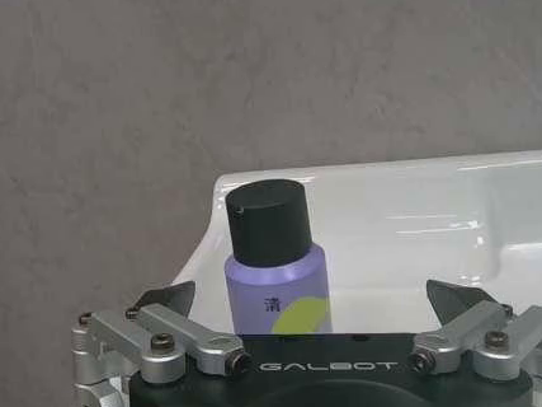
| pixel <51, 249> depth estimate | 53 centimetres. |
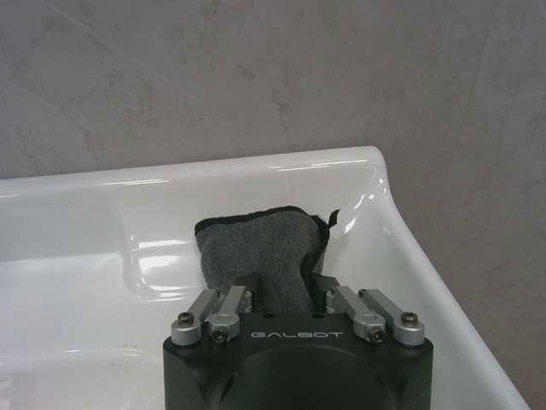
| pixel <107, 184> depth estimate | 26 centimetres. |
